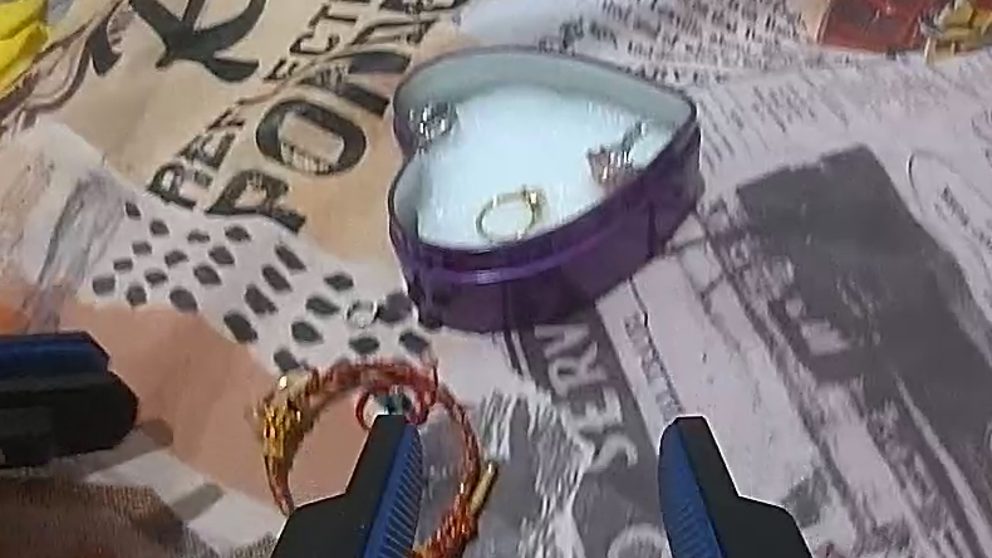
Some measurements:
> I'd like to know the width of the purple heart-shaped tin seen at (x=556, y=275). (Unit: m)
0.091 metres
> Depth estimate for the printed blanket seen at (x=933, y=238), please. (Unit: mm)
225 millimetres
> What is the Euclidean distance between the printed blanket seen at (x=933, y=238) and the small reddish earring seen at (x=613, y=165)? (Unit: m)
0.107 metres
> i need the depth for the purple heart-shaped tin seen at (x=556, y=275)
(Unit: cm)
21.2 centimetres
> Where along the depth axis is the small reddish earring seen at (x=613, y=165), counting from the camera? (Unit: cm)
22.7 centimetres
